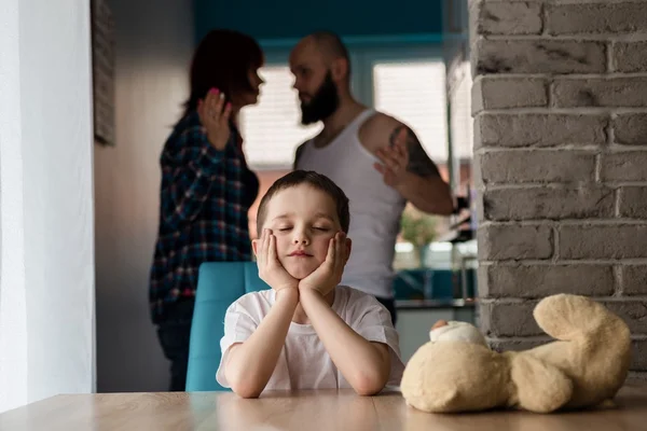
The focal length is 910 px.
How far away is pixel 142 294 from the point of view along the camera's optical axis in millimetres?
4074

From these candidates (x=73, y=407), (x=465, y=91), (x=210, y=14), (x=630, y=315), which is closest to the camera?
(x=73, y=407)

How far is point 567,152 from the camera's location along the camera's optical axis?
1872 millimetres

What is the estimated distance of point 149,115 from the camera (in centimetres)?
420

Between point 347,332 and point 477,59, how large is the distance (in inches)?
31.6

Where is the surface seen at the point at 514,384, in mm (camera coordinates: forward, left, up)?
(996, -210, -185)

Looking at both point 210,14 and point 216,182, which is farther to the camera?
point 210,14

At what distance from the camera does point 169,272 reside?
3.36m

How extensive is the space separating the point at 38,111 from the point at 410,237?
3.73 meters

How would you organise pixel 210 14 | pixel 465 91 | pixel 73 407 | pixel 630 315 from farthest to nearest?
pixel 210 14 → pixel 465 91 → pixel 630 315 → pixel 73 407

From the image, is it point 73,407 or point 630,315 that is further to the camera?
point 630,315

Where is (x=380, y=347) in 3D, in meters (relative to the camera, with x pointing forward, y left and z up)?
(1.40, -0.09, -0.20)

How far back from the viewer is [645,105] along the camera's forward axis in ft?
6.14

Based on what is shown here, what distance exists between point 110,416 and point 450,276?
455 cm

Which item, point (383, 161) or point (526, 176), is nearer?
point (526, 176)

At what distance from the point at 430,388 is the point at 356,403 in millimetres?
185

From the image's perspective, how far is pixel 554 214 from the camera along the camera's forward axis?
6.15ft

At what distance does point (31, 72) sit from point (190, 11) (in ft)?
11.2

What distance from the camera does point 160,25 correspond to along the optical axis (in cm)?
439

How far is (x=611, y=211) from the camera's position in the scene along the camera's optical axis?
1868 millimetres

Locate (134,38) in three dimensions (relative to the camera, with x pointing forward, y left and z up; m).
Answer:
(3.79, 0.79, 0.74)

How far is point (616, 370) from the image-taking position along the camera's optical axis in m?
1.02

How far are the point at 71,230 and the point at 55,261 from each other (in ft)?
0.27
